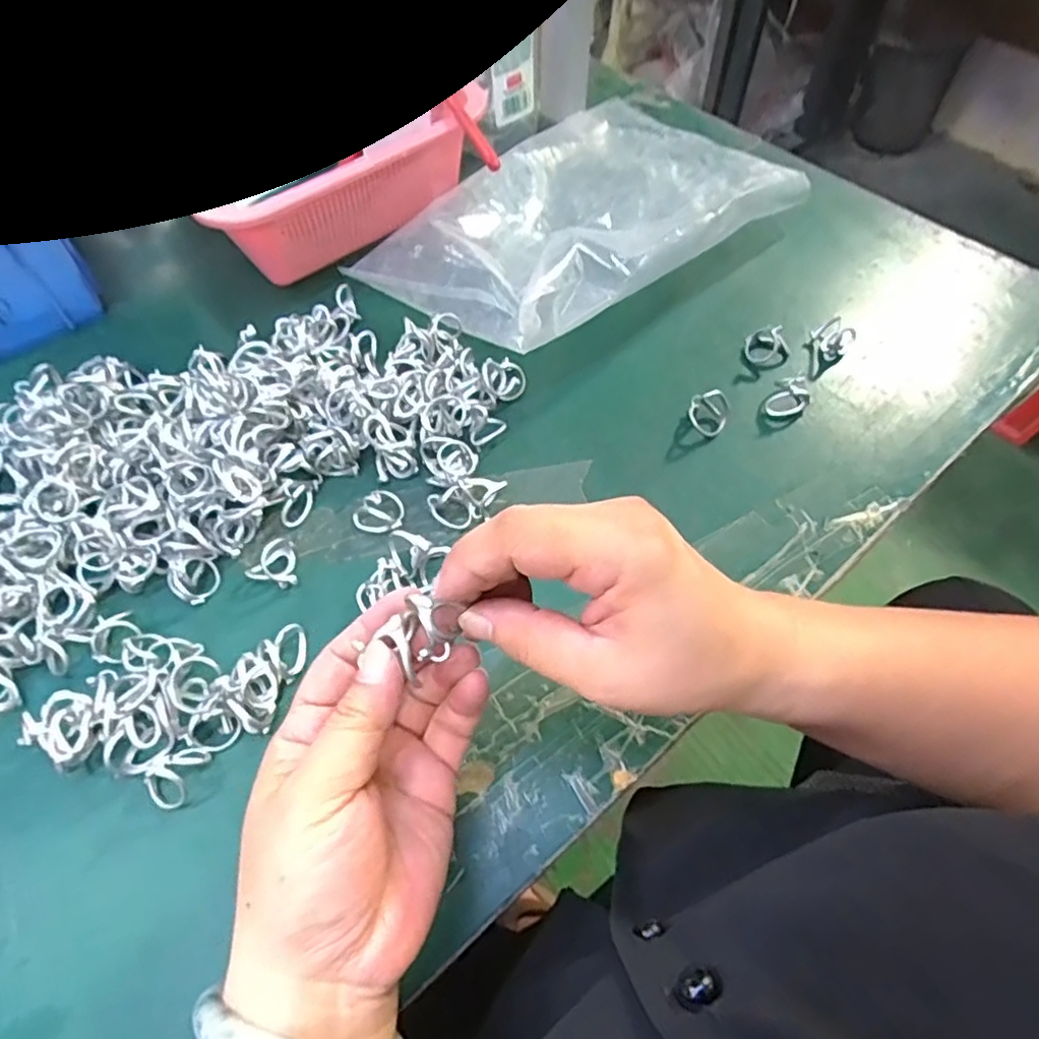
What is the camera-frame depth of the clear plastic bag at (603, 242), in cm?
47.0
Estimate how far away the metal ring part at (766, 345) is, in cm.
42.3
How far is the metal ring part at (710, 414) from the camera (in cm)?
38.9
